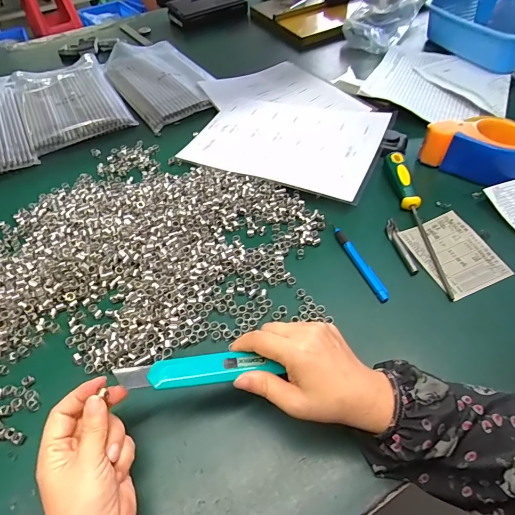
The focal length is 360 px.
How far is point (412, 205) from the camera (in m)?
0.457
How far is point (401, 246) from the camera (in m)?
0.454
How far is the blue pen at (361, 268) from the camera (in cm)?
44.1
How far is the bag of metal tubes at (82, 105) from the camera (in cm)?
72.9
